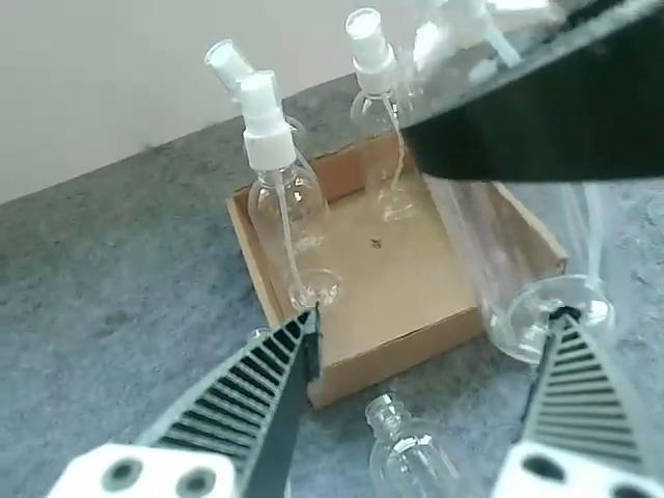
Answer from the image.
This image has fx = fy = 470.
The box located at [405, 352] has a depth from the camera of 239 mm.
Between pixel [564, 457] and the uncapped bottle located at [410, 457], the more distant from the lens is the uncapped bottle located at [410, 457].
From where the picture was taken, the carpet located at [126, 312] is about 326 mm away.
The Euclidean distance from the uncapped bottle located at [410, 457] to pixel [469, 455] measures 28 mm.
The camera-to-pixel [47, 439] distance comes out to 274 mm.
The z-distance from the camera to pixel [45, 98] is 402 mm.
